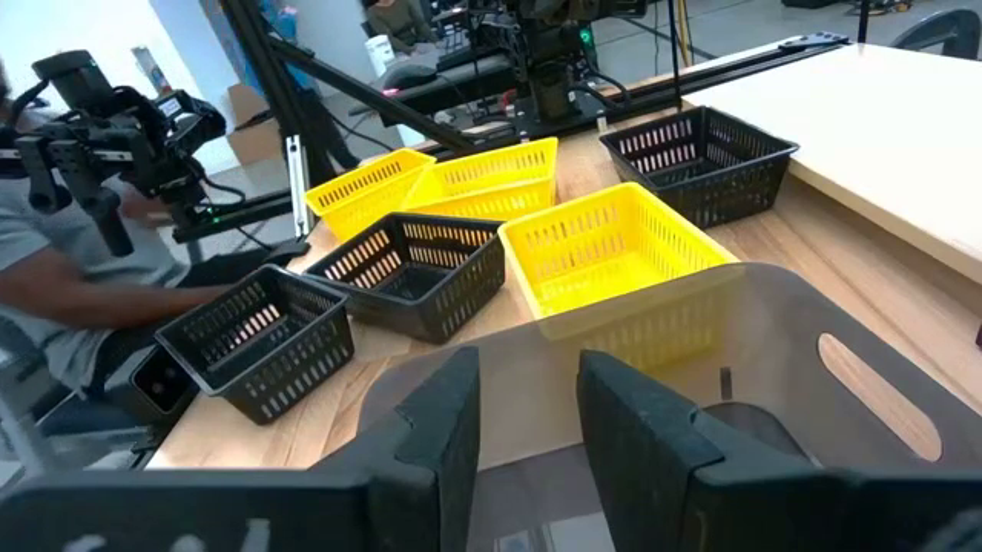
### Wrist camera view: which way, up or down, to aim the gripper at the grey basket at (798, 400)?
down

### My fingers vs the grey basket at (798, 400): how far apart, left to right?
0.140 metres to the right

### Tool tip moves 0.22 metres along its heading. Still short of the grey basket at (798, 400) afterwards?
no

